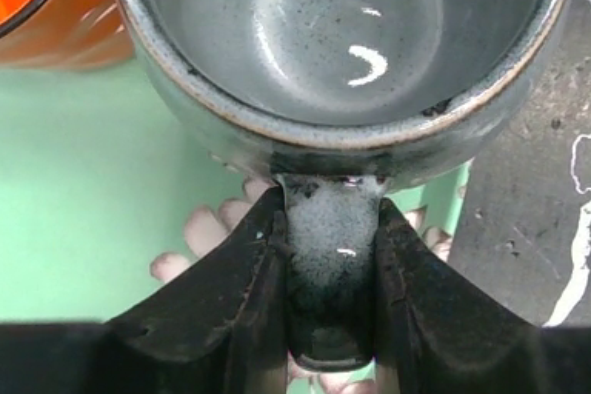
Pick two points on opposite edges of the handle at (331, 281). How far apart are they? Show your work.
Physical span ≈ 3.6 cm
Edge pixels: (331, 177), (331, 371)
Apparent span = 371 - 177 = 194 px
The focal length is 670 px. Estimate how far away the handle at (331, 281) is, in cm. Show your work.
Depth = focal length * physical span / apparent span = 670 * 3.6 / 194 = 12.4 cm
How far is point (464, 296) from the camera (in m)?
0.089
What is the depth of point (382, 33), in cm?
14.6
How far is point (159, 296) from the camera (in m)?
0.090
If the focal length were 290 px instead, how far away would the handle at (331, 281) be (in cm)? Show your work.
Depth = focal length * physical span / apparent span = 290 * 3.6 / 194 = 5.4 cm
